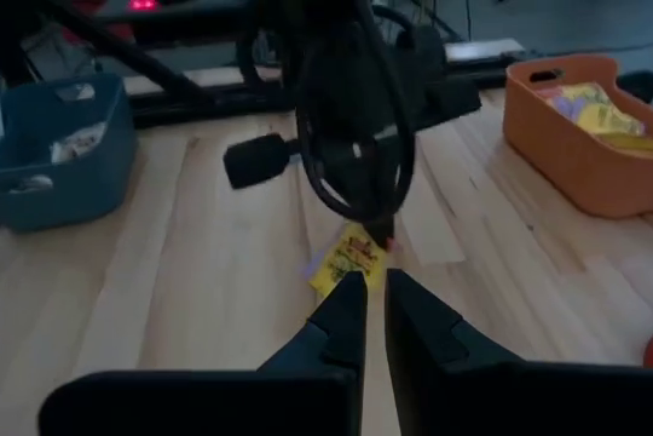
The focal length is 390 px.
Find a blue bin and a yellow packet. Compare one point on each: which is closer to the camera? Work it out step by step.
Blue bin: at (46, 114), depth ~ 49.0 cm
Yellow packet: at (354, 254), depth ~ 32.9 cm
Compare the depths: 32.9 < 49.0
Closer: yellow packet
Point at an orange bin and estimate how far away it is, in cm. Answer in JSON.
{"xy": [618, 183], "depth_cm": 33.7}
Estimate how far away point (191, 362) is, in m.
0.285
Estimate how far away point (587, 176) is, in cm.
35.6
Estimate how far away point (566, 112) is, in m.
0.422
